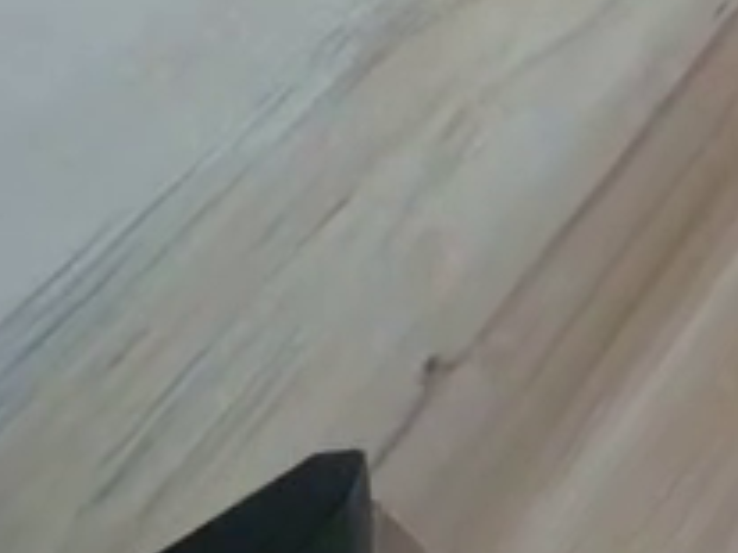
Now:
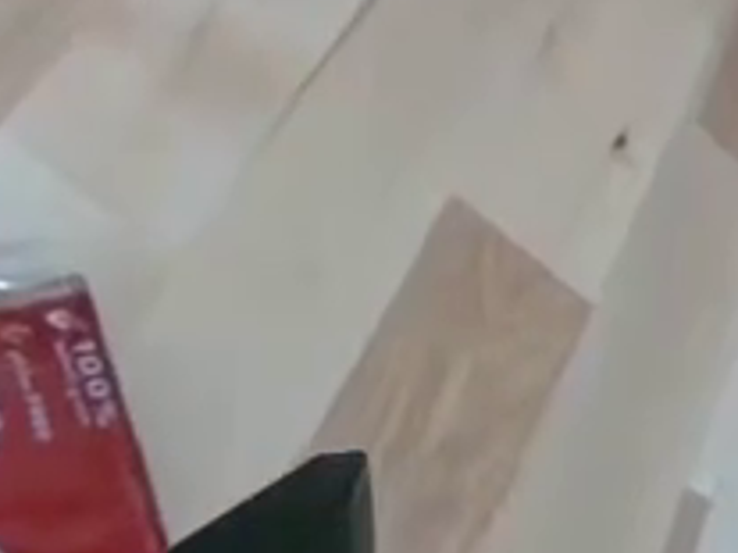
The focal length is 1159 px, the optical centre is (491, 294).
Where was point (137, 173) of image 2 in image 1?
out of view
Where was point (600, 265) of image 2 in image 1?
out of view
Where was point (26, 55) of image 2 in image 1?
out of view
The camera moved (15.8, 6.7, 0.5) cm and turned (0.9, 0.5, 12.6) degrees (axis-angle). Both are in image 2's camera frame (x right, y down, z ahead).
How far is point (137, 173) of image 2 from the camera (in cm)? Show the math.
Same point in image 1: out of view, so can't triangulate
Depth by eye ≈ 23.6 cm
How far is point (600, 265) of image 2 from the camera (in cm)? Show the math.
Same point in image 1: out of view, so can't triangulate
Depth by eye ≈ 30.3 cm
